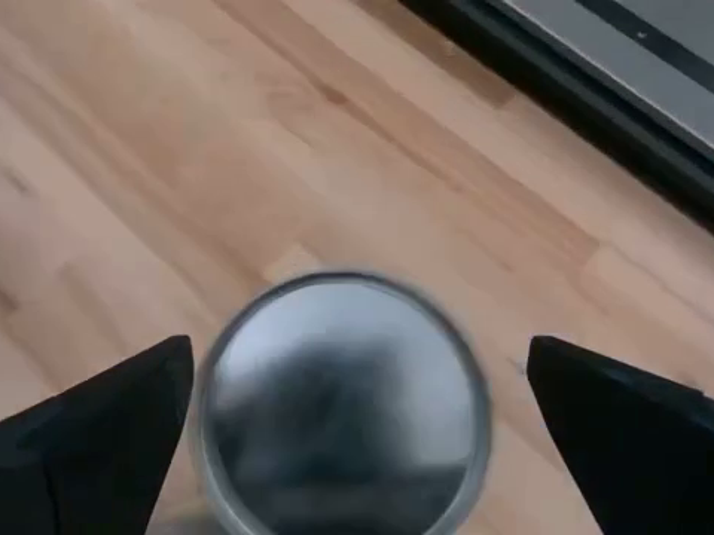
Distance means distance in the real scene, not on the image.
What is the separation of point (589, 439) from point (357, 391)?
0.047 m

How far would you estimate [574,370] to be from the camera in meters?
0.093

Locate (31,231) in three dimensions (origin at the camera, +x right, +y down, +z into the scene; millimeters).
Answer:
(-155, -17, 218)

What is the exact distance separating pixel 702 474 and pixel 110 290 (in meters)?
0.217

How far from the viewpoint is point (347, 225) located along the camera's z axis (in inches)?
9.10

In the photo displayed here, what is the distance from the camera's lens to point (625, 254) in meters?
0.239

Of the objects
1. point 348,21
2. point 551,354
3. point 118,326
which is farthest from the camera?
point 348,21

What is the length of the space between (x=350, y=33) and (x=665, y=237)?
191 mm

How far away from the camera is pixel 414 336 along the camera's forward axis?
0.382 feet

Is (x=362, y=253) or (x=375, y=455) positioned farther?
(x=362, y=253)

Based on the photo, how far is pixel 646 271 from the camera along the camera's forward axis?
238mm

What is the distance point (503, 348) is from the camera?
8.71 inches

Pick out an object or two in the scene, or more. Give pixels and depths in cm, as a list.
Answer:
- silver-topped can (341,400): 11.0 cm

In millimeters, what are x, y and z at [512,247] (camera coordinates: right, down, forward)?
(74, -9, 235)

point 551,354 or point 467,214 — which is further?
point 467,214

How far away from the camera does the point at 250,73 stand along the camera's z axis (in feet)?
0.821

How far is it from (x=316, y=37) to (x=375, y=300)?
19.5 centimetres

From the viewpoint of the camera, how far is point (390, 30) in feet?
0.866
